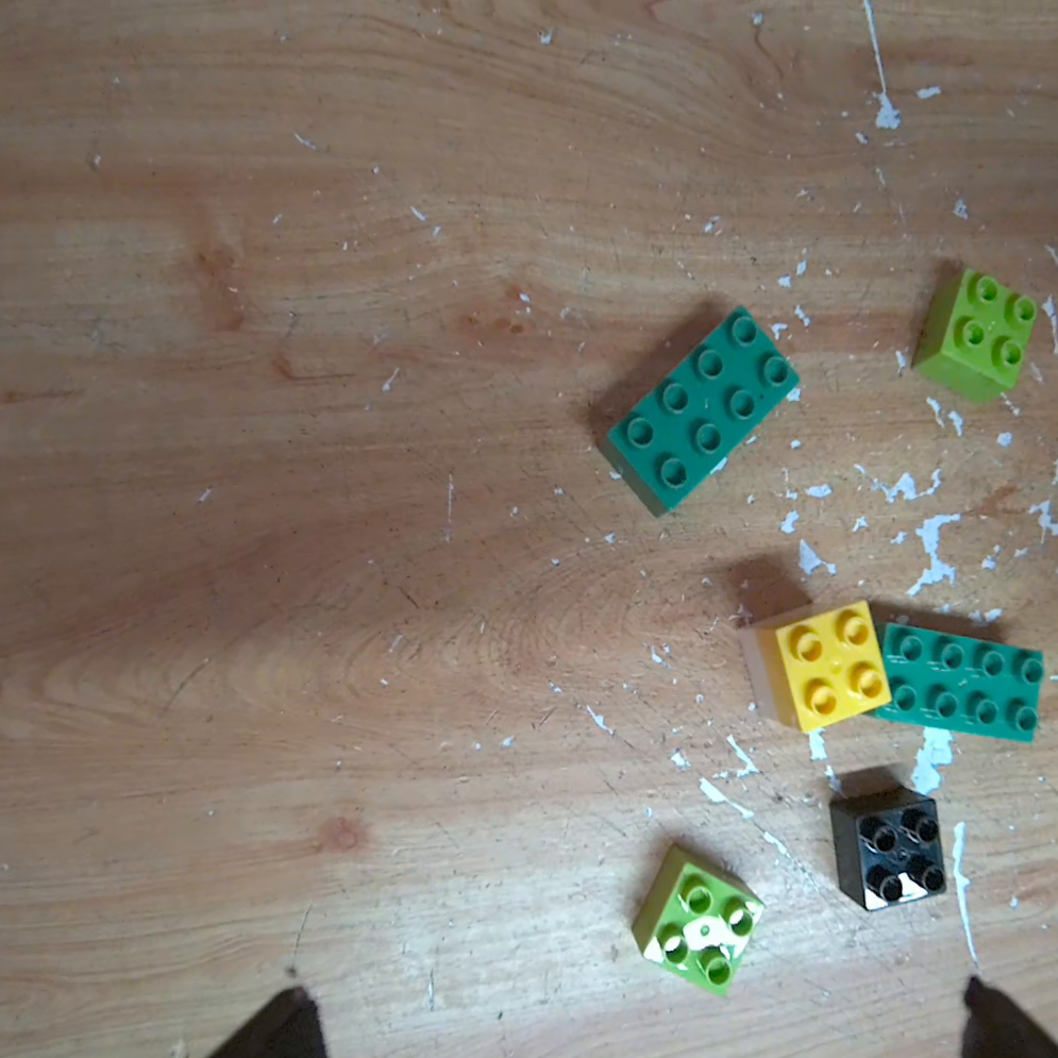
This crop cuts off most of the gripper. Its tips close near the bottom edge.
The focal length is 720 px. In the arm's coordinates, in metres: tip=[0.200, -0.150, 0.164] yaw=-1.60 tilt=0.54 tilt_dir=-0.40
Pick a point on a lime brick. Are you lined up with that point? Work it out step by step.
Lime brick: pixel (698, 916)
Where the gripper would land: (537, 794)
Offset right in the image: about 0.049 m
Offset up in the image: about -0.035 m
Image right, in the arm's axes = (cos(yaw), sin(yaw)) = (cos(-1.60), sin(-1.60)) = (-0.029, -1.000)
Image up, in the arm's axes = (-sin(yaw), cos(yaw)) = (1.000, -0.029)
Move = offset right * image right + offset up * image up = 0.049 * (-0.029, -1.000) + (-0.035) * (1.000, -0.029) = (-0.036, -0.048) m
New position = tip + move = (0.200, -0.150) + (-0.036, -0.048) = (0.164, -0.198) m
Distance to move = sqrt((-0.036)^2 + (-0.048)^2) = 0.060 m
Lined up (within 0.02 m)? 0.060 >= 0.02, so no
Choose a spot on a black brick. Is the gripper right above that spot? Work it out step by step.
Black brick: pixel (886, 850)
Where the gripper would land: (537, 794)
Offset right in the image: about 0.116 m
Offset up in the image: about -0.019 m
Image right, in the arm's axes = (cos(yaw), sin(yaw)) = (cos(-1.60), sin(-1.60)) = (-0.029, -1.000)
Image up, in the arm's axes = (-sin(yaw), cos(yaw)) = (1.000, -0.029)
Move = offset right * image right + offset up * image up = 0.116 * (-0.029, -1.000) + (-0.019) * (1.000, -0.029) = (-0.022, -0.115) m
New position = tip + move = (0.200, -0.150) + (-0.022, -0.115) = (0.178, -0.265) m
Distance to move = sqrt((-0.022)^2 + (-0.115)^2) = 0.117 m
Lined up (within 0.02 m)? 0.117 >= 0.02, so no
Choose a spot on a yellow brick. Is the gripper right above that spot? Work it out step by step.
Yellow brick: pixel (829, 664)
Where the gripper would land: (537, 794)
Offset right in the image: about 0.087 m
Offset up in the image: about 0.042 m
Image right, in the arm's axes = (cos(yaw), sin(yaw)) = (cos(-1.60), sin(-1.60)) = (-0.029, -1.000)
Image up, in the arm's axes = (-sin(yaw), cos(yaw)) = (1.000, -0.029)
Move = offset right * image right + offset up * image up = 0.087 * (-0.029, -1.000) + 0.042 * (1.000, -0.029) = (0.039, -0.088) m
New position = tip + move = (0.200, -0.150) + (0.039, -0.088) = (0.239, -0.238) m
Distance to move = sqrt(0.039^2 + (-0.088)^2) = 0.096 m
Lined up (within 0.02 m)? 0.096 >= 0.02, so no
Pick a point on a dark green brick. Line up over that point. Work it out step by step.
Dark green brick: pixel (962, 681)
Where the gripper would land: (537, 794)
Offset right in the image: about 0.148 m
Offset up in the image: about 0.034 m
Image right, in the arm's axes = (cos(yaw), sin(yaw)) = (cos(-1.60), sin(-1.60)) = (-0.029, -1.000)
Image up, in the arm's axes = (-sin(yaw), cos(yaw)) = (1.000, -0.029)
Move = offset right * image right + offset up * image up = 0.148 * (-0.029, -1.000) + 0.034 * (1.000, -0.029) = (0.030, -0.149) m
New position = tip + move = (0.200, -0.150) + (0.030, -0.149) = (0.230, -0.299) m
Distance to move = sqrt(0.030^2 + (-0.149)^2) = 0.152 m
Lined up already (within 0.02 m)? 0.152 >= 0.02, so no
